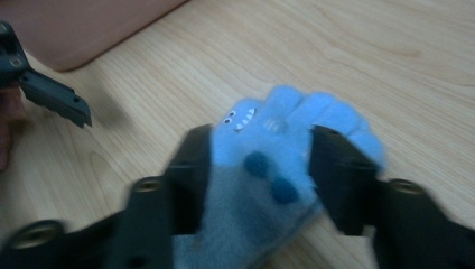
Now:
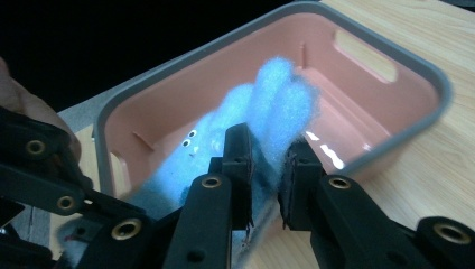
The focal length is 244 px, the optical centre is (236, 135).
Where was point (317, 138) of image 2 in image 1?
out of view
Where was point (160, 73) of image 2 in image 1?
out of view
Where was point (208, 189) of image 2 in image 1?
on the gripper
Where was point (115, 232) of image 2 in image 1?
on the gripper
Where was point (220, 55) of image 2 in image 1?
out of view
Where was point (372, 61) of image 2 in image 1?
out of view
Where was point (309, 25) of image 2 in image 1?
out of view
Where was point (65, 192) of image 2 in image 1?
on the gripper
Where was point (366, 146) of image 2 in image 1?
out of view
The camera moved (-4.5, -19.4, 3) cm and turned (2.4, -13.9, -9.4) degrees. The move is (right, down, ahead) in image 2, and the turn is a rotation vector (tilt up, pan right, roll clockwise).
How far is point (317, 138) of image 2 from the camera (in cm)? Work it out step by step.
Match in image 1: out of view, so can't triangulate
Depth ≈ 26.3 cm
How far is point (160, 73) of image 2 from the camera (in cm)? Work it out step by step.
Match in image 1: out of view, so can't triangulate
Depth ≈ 25.8 cm
